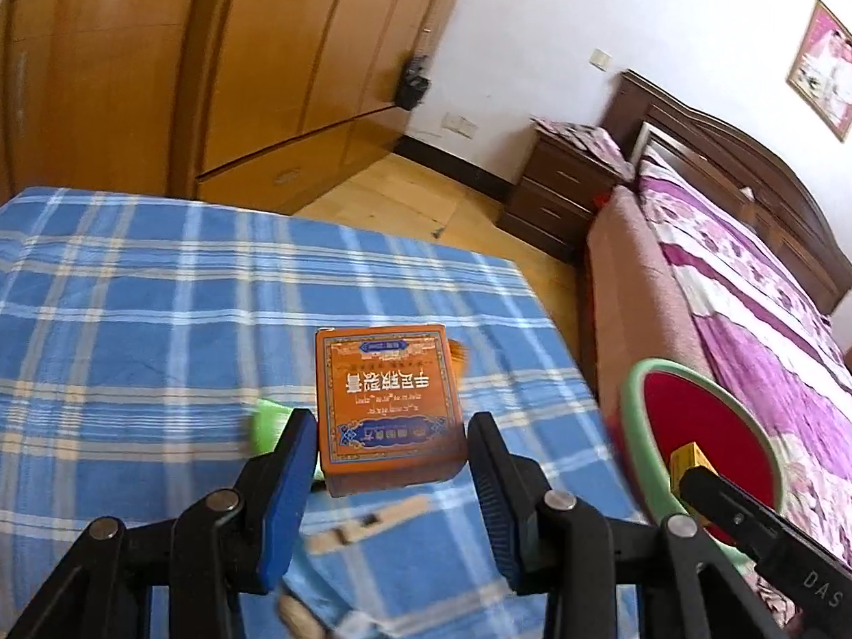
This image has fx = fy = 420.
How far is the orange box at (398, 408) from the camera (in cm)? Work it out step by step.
Actual size ≈ 4.2 cm
Endpoints: (319, 413), (459, 405)
Size in the image = √((459 − 319)² + (413 − 405)²) = 140 px
Distance = focal length × actual size ÷ size in the image = 420 × 4.2 ÷ 140 = 12.6 cm
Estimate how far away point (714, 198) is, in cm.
162.1
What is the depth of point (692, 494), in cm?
14.2
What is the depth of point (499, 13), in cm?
164.2
